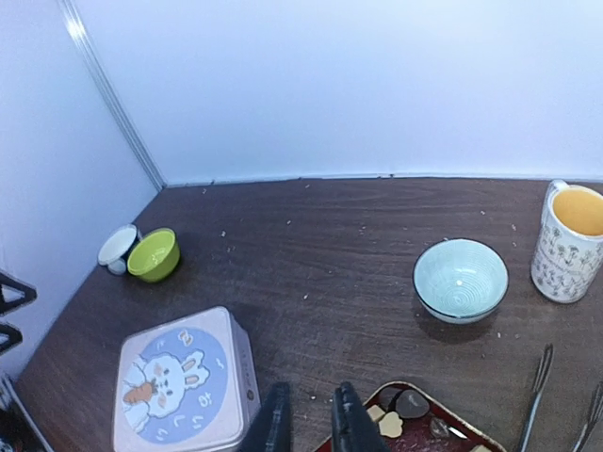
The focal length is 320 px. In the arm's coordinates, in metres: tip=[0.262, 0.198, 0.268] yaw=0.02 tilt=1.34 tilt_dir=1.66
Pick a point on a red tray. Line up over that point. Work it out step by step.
Red tray: at (415, 438)
Going straight down, the gripper lands: below the image
Offset right in the image ≈ 0.038 m
Offset up in the image ≈ 0.034 m
Image right, in the arm's axes = (cos(yaw), sin(yaw)) = (cos(0.02), sin(0.02)) = (1.000, 0.020)
Image up, in the arm's axes = (-sin(yaw), cos(yaw)) = (-0.020, 1.000)
Move = offset right * image right + offset up * image up = 0.038 * (1.000, 0.020) + 0.034 * (-0.020, 1.000) = (0.037, 0.035) m
New position = tip + move = (0.262, 0.198) + (0.037, 0.035) = (0.299, 0.233) m
Length of the move = sqrt(0.037^2 + 0.035^2) = 0.051 m
Lined up to begin with (within 0.02 m)? 0.051 >= 0.02, so no
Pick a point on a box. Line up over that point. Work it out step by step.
Box: at (187, 395)
Going straight down, the gripper lands: below the image
Offset right in the image ≈ -0.204 m
Offset up in the image ≈ 0.090 m
Image right, in the arm's axes = (cos(yaw), sin(yaw)) = (cos(0.02), sin(0.02)) = (1.000, 0.020)
Image up, in the arm's axes = (-sin(yaw), cos(yaw)) = (-0.020, 1.000)
Move = offset right * image right + offset up * image up = -0.204 * (1.000, 0.020) + 0.090 * (-0.020, 1.000) = (-0.206, 0.086) m
New position = tip + move = (0.262, 0.198) + (-0.206, 0.086) = (0.056, 0.284) m
Length of the move = sqrt((-0.206)^2 + 0.086^2) = 0.223 m
Lined up to begin with (within 0.02 m)? 0.223 >= 0.02, so no
